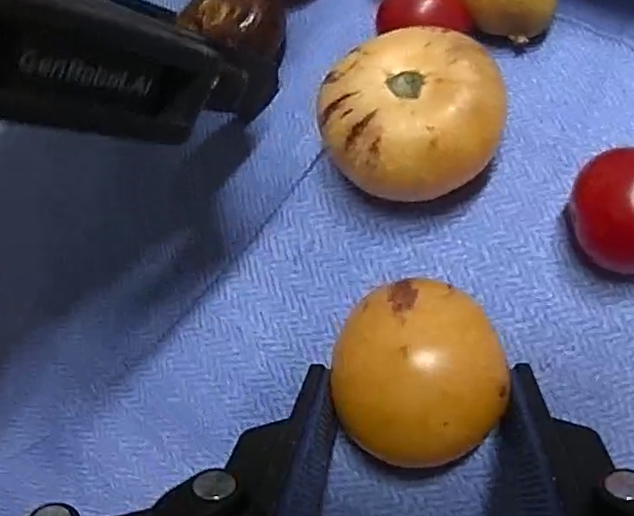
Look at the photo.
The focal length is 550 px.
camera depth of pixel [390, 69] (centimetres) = 12
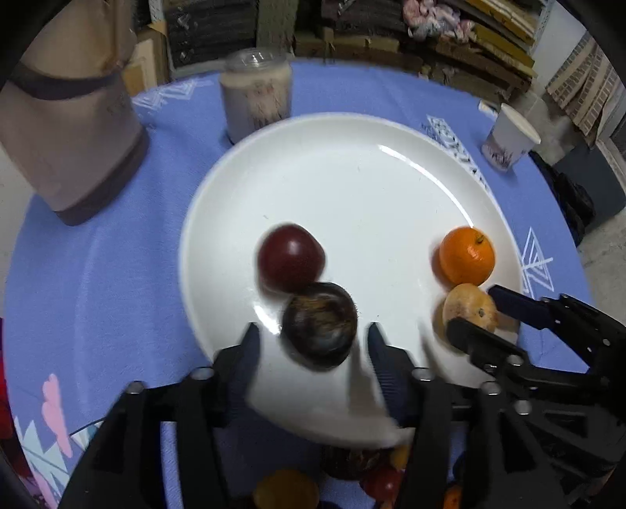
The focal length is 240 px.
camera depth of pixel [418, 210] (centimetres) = 19
